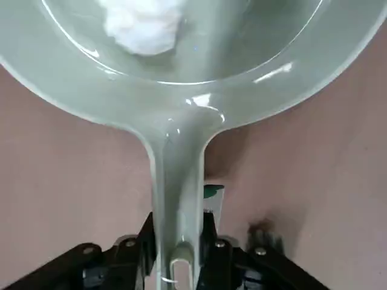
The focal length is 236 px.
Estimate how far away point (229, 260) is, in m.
0.10
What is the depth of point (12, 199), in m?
0.23
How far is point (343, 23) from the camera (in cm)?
13.0
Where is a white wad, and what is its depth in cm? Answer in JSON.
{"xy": [144, 24], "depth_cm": 15.7}
